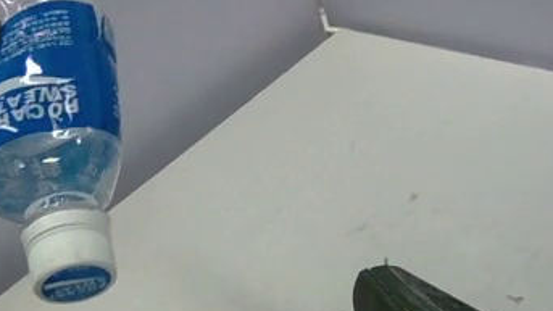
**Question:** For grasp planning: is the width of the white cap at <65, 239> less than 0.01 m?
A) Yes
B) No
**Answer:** B) No

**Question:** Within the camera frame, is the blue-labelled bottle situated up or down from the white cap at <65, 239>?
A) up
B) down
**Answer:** A) up

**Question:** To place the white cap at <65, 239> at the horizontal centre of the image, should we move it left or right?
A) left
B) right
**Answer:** B) right

